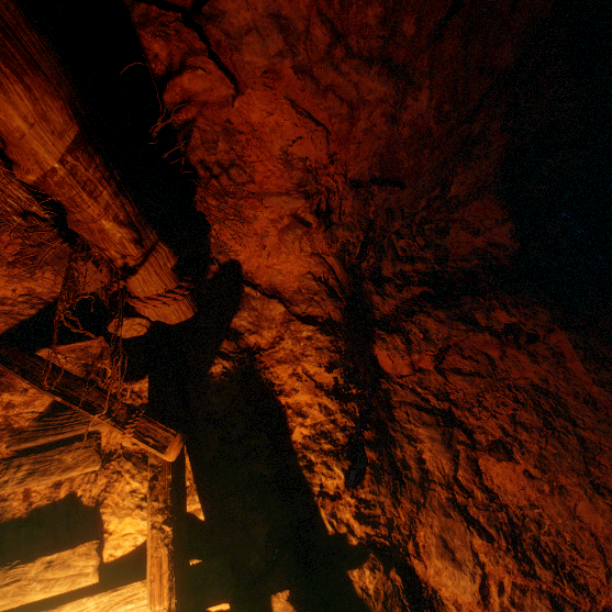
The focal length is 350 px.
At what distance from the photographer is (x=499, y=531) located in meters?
2.54

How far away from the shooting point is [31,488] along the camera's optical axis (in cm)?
267

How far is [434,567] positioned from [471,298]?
231 cm

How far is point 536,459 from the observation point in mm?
2675

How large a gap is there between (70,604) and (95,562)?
236mm

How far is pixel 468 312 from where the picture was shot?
333cm

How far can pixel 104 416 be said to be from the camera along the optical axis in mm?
2369

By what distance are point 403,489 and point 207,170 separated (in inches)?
113

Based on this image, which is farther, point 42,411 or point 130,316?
point 42,411

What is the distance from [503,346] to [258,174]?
258cm

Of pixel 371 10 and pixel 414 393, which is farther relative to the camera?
pixel 414 393

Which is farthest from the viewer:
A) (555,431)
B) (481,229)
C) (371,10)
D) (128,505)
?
(481,229)

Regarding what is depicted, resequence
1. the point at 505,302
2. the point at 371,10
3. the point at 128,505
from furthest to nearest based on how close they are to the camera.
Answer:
1. the point at 505,302
2. the point at 128,505
3. the point at 371,10

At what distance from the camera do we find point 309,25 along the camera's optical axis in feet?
7.11

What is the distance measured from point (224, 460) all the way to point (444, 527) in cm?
175

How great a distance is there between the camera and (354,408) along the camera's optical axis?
112 inches

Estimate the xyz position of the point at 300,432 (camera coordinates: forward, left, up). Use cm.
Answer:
(279, 4, -103)

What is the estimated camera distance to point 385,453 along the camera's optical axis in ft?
9.08

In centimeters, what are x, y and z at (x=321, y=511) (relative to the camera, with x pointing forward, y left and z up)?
(253, -12, -153)

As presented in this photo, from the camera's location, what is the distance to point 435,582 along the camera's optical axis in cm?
244

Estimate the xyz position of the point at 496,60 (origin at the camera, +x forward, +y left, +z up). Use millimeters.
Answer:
(2609, -1401, 1789)

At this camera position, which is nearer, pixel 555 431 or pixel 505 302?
pixel 555 431

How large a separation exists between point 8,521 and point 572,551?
13.5 ft
